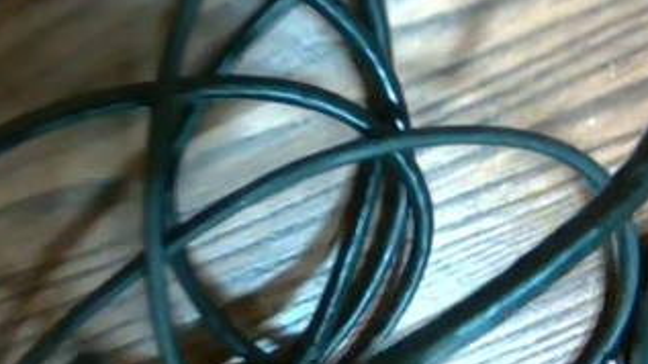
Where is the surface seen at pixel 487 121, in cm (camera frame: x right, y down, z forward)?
(3.6, -1.4, 15.4)

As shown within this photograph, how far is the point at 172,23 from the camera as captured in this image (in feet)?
0.425

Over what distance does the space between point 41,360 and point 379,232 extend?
8.3 cm

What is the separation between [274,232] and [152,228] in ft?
0.094

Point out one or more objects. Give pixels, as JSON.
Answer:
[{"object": "cables", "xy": [162, 156]}]

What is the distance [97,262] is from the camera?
144 mm

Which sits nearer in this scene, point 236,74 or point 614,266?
point 236,74

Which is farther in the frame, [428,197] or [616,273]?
[616,273]

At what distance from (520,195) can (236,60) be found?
7.4cm

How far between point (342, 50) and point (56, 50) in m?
0.059

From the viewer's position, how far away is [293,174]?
144mm

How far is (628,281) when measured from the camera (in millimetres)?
172

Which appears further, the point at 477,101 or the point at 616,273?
the point at 616,273

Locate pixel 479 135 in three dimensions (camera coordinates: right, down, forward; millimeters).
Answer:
(34, -10, 151)

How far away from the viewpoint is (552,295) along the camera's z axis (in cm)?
17.3

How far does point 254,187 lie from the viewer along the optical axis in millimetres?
143

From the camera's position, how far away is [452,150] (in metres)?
0.154

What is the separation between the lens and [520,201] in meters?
0.162
